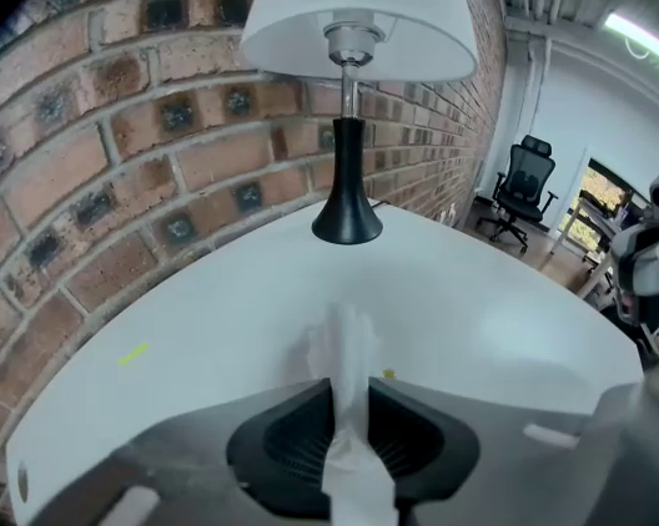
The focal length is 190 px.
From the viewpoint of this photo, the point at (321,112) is 26.2 centimetres away.
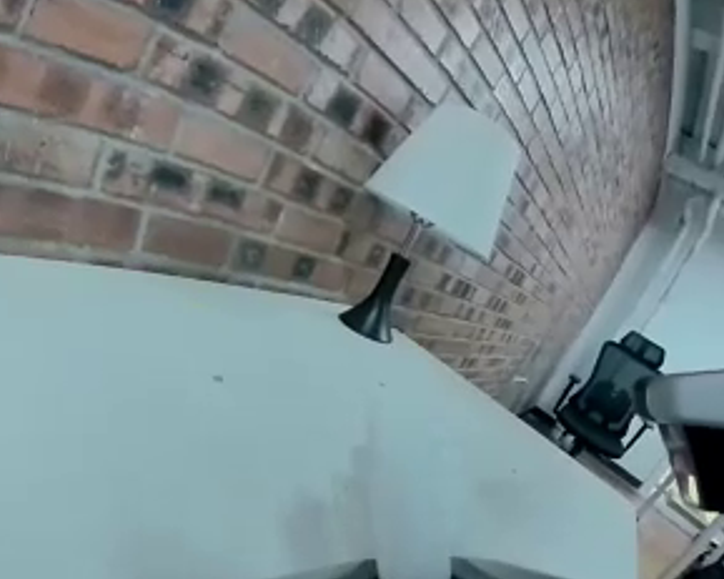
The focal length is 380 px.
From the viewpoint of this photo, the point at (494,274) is 116.0 centimetres away.
